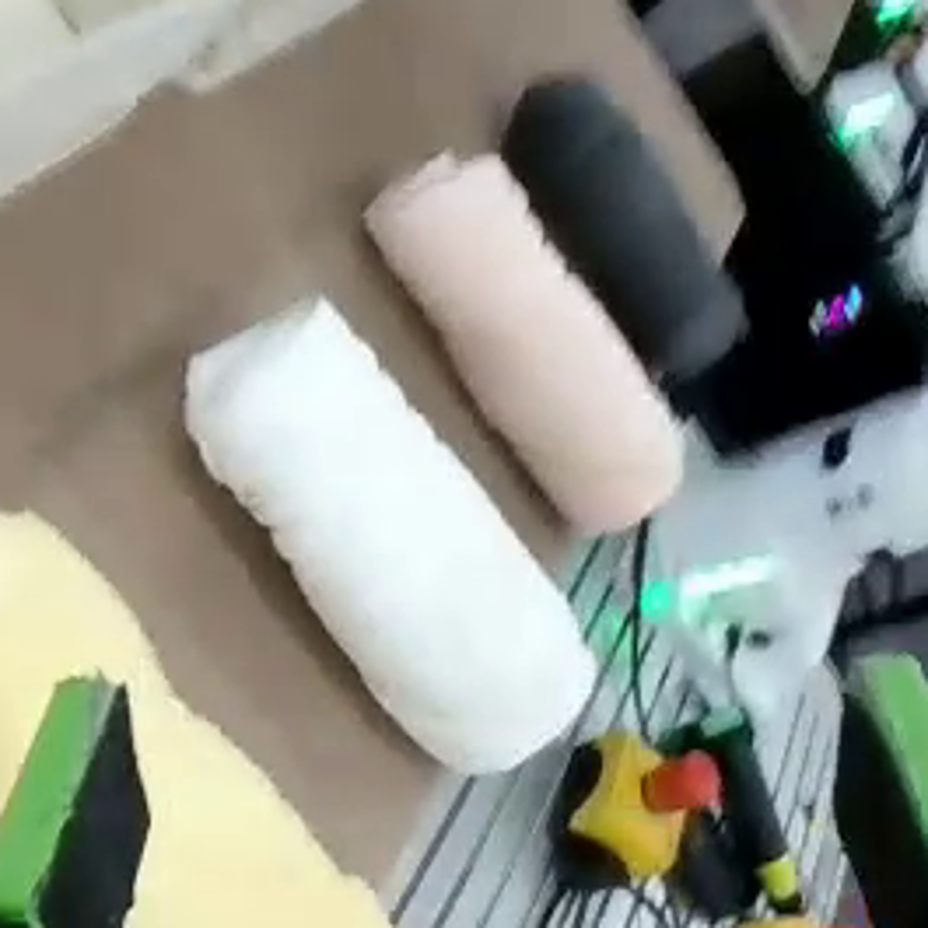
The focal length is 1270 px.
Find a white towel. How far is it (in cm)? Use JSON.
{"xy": [453, 625], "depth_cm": 49.9}
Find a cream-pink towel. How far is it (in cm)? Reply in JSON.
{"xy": [537, 355], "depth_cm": 64.2}
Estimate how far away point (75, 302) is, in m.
0.491
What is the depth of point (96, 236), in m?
0.512
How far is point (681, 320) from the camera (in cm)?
78.2
